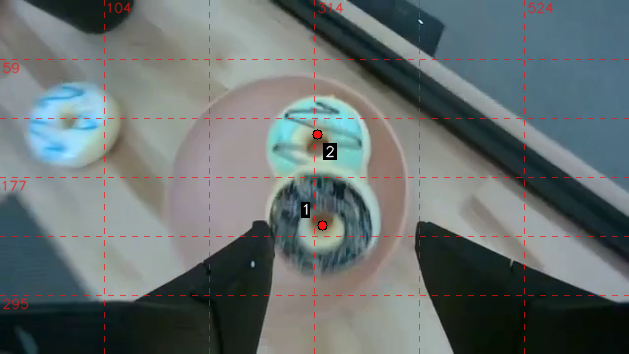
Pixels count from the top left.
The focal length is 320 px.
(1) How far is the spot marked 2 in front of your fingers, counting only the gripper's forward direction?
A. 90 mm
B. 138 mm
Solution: B
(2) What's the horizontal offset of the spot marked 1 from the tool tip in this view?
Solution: 7 mm to the left
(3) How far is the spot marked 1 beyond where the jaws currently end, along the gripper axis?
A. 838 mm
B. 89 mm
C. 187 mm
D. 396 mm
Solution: B
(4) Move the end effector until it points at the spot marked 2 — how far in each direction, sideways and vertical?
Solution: 10 mm to the left / 3 mm up
